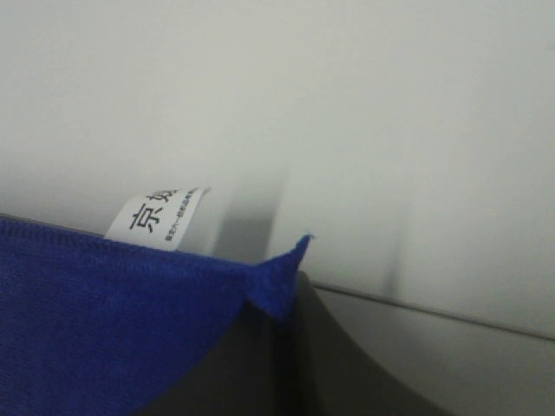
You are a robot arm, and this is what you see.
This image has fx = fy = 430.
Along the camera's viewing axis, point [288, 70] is 210 mm out.
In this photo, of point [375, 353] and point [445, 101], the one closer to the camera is point [375, 353].
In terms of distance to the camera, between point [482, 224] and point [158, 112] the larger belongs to point [158, 112].
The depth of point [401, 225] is 160 mm.
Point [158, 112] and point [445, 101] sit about 134 mm from each other.
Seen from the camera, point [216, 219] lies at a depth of 180 mm.
